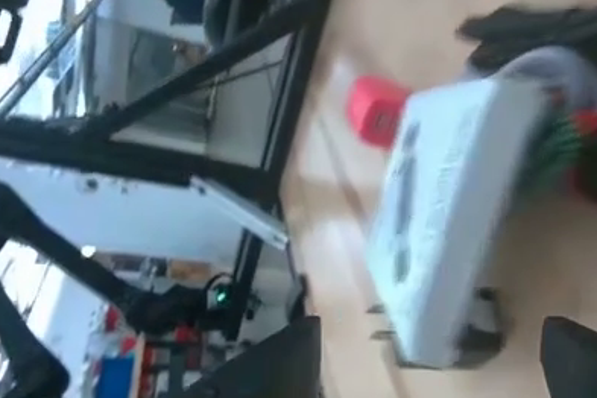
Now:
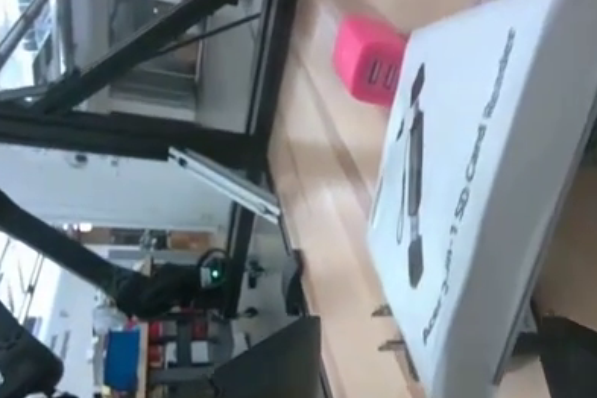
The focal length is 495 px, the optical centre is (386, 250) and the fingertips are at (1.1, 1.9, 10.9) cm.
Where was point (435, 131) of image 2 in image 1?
[420, 170]
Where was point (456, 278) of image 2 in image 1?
[427, 271]
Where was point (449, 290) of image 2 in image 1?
[423, 279]
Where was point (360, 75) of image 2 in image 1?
[368, 125]
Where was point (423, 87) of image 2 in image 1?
[417, 140]
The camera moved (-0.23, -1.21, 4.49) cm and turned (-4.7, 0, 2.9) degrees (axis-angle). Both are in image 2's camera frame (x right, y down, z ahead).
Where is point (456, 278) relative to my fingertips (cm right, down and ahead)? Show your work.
In image 1: (427, 271)
Lens distortion: small
Without the rotation = (427, 271) rotated by (4.7, 0, -2.9) degrees = (427, 228)
Parallax in y = 228 - 278 = -50 px
Pixels from centre = 228 - 250 = -22 px
Depth = (focal length * move down - pixels from centre * move ahead) / parallax = (495 * (-1.21) - (-22) * 4.49) / (-50) = (-598.95 - (-98.78)) / (-50) = -500.17 / (-50) = 10.0 cm
Right of the camera = (x - centre x) * depth / focal length = (456 - 386) * 10.0 / 495 = 1.4 cm
Down from the camera = (y - centre y) * depth / focal length = (278 - 250) * 10.0 / 495 = 0.6 cm
Offset = (right, down, depth) - fingertips = (1.4, 0.6, 10.0) - (1.1, 1.9, 10.9) = (0.3, -1.3, -0.9) cm
Would the fingertips close on that exact spot? maybe
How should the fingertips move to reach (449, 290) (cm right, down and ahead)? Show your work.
In image 1: (423, 279)
Lens distortion: small
Without the rotation = (423, 279) rotated by (4.7, 0, -2.9) degrees = (423, 236)
Parallax in y = 236 - 290 = -54 px
Pixels from centre = 236 - 250 = -14 px
Depth = (focal length * move down - pixels from centre * move ahead) / parallax = (495 * (-1.21) - (-14) * 4.49) / (-54) = (-598.95 - (-62.86)) / (-54) = -536.09 / (-54) = 9.9 cm
Right of the camera = (x - centre x) * depth / focal length = (449 - 386) * 9.9 / 495 = 1.3 cm
Down from the camera = (y - centre y) * depth / focal length = (290 - 250) * 9.9 / 495 = 0.8 cm
Offset = (right, down, depth) - fingertips = (1.3, 0.8, 9.9) - (1.1, 1.9, 10.9) = (0.2, -1.1, -1.0) cm
Would the fingertips close on that exact spot? maybe
